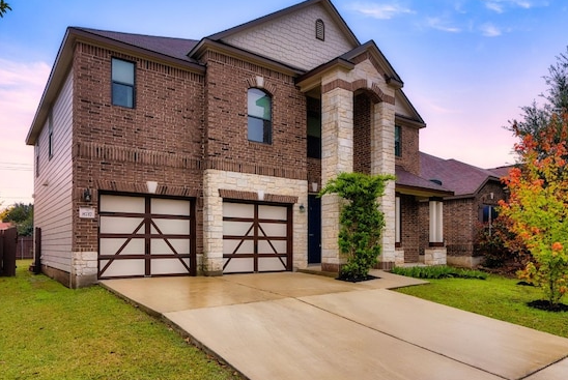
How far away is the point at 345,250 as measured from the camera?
1078 cm

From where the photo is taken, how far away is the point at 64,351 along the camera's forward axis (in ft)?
16.7

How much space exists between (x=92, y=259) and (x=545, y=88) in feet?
58.9

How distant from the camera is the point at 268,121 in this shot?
41.4 feet

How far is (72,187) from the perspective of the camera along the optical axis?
32.3 ft

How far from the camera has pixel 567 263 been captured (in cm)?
780

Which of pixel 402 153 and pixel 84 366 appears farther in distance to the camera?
pixel 402 153

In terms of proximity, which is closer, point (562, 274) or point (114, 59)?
point (562, 274)

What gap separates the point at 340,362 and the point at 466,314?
12.5ft

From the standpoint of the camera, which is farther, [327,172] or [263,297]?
[327,172]

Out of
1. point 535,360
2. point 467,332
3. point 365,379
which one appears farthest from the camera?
point 467,332

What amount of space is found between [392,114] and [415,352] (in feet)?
32.7

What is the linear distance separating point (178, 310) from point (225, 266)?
523cm

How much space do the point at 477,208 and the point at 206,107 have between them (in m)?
14.2

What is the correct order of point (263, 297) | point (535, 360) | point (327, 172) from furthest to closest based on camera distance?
point (327, 172) > point (263, 297) > point (535, 360)

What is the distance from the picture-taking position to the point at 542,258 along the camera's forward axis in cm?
780

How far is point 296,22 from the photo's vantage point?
1408cm

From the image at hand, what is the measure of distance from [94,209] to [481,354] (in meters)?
8.75

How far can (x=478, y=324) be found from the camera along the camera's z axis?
21.7 ft

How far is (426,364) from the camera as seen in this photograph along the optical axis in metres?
4.68

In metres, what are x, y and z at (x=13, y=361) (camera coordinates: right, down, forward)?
(-3.16, 2.02, 4.76)

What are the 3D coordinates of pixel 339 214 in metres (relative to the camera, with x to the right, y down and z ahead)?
(1.61, 0.72, 11.47)

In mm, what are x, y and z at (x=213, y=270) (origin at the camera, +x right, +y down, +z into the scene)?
(-1978, 2261, 11182)
